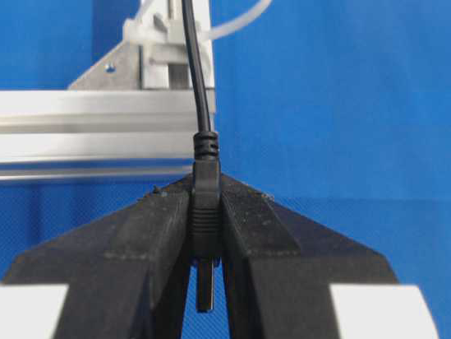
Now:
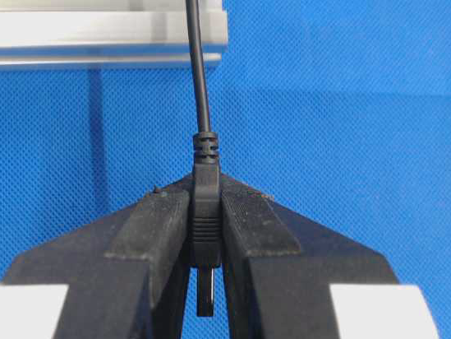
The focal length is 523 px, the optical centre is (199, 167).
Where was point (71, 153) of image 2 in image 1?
hidden
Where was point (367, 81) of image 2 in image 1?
[338, 190]
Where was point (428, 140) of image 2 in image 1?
[396, 239]
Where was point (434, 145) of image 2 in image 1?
[402, 243]
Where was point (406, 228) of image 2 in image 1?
hidden
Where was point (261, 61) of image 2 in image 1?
[247, 174]
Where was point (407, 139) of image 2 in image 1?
[378, 238]
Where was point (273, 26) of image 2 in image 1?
[256, 146]
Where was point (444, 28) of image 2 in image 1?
[400, 145]
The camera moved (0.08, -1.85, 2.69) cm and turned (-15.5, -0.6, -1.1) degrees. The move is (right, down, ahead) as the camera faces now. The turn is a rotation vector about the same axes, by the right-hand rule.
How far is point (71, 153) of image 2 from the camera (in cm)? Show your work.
In image 1: hidden, so can't triangulate
Depth by eye ≈ 18.3 cm
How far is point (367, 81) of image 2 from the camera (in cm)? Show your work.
In image 1: (338, 190)
Lens distortion: small
Without the rotation = (338, 190) rotated by (15.5, 0.6, 1.1) degrees = (348, 49)
Disparity in y = 49 - 81 = -32 px
Pixels from centre = 49 - 167 = -118 px
Depth = (focal length * move down - pixels from centre * move ahead) / disparity = (523 * (-1.85) - (-118) * 2.69) / (-32) = (-967.55 - (-317.42)) / (-32) = -650.13 / (-32) = 20.3 cm
